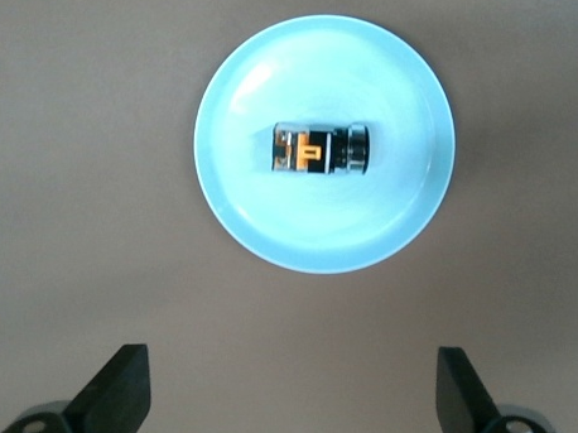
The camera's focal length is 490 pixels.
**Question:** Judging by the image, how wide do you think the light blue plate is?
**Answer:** 18.5 centimeters

